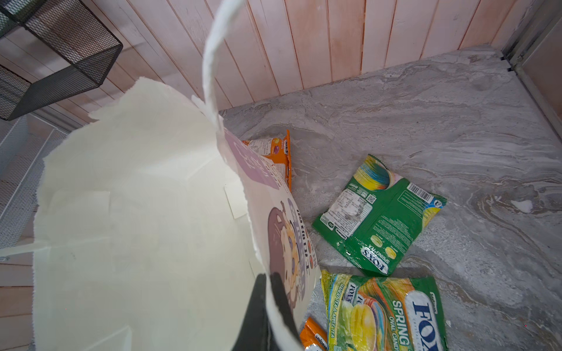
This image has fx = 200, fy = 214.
- Give me the range from the camera to the spot at pixel (x=401, y=27). I need it in mm. No need to be exact. Format: JSON
- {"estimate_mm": 383}
- Which is the more distant of the spot at pixel (x=474, y=311) and the spot at pixel (x=499, y=145)? Format: JSON
- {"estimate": "spot at pixel (x=499, y=145)"}
- Taking 900 mm as the threshold, is the spot at pixel (x=286, y=117) beyond it from the camera? Format: JSON
- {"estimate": false}
- Let me know whether the spot at pixel (x=450, y=288) is farther from the camera than 200 mm. Format: JSON
- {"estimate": true}
- What depth would a depth sensor at the camera report for the spot at pixel (x=51, y=131)? I need it in mm. No need to be exact. Format: JSON
- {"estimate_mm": 583}
- What's the range from the camera to the spot at pixel (x=366, y=117)? I need it in mm. No need to be exact. Format: JSON
- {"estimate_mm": 428}
- In the actual world, the spot at pixel (x=499, y=145) is how far from the spot at pixel (x=286, y=117)? I need it in mm. No need to be exact. Format: JSON
- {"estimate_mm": 394}
- Estimate the real-world distance between the spot at pixel (x=51, y=131) and the spot at pixel (x=401, y=27). I need it in mm. No need to be exact. Format: JSON
- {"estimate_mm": 940}
